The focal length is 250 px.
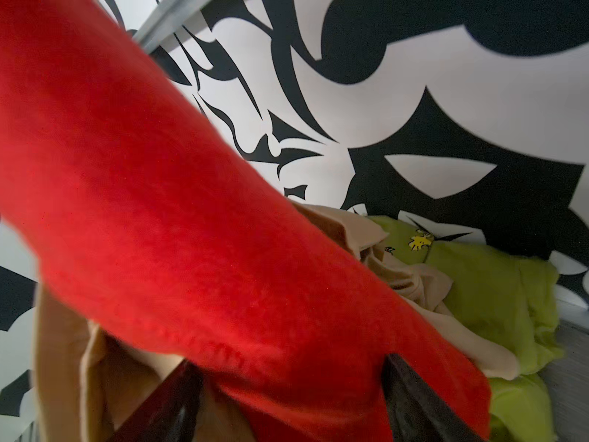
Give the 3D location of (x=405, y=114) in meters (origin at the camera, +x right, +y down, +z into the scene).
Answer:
(0.120, -0.107, 0.267)

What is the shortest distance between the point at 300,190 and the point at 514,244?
375 millimetres

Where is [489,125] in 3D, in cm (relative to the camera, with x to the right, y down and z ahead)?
(17.5, -8.0, 22.3)

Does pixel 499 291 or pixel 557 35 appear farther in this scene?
pixel 499 291

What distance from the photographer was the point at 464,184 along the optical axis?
0.281 meters

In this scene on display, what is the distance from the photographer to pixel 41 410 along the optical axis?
8.9 cm

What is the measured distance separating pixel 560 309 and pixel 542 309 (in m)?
0.084

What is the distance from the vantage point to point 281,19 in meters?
0.277

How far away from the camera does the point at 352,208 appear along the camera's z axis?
469mm

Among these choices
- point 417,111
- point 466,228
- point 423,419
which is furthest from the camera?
point 466,228

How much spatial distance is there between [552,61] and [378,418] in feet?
0.777

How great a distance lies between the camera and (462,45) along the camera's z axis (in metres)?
0.194

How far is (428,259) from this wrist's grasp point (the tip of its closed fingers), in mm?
293

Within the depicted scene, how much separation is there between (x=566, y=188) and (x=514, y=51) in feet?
0.414

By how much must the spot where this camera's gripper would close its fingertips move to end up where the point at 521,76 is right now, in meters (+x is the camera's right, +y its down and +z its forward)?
(0.170, -0.152, 0.091)

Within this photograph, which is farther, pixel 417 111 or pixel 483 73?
pixel 417 111

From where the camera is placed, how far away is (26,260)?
528 mm

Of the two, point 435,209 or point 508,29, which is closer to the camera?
point 508,29

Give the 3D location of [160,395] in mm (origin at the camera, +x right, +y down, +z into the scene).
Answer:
(-36, 43, 65)

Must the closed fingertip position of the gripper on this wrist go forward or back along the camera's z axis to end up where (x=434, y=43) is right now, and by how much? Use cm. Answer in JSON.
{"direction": "forward", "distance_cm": 11.0}

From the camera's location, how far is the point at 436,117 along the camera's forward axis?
0.810 ft

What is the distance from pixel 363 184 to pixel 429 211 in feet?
0.341

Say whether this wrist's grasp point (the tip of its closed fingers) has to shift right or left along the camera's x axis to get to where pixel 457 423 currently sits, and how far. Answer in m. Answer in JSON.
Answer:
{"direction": "right", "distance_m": 0.039}

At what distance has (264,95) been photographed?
1.285ft

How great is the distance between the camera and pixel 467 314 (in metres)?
0.261

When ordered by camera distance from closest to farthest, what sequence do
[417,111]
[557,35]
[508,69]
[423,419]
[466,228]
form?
[423,419], [557,35], [508,69], [417,111], [466,228]

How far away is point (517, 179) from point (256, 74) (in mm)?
343
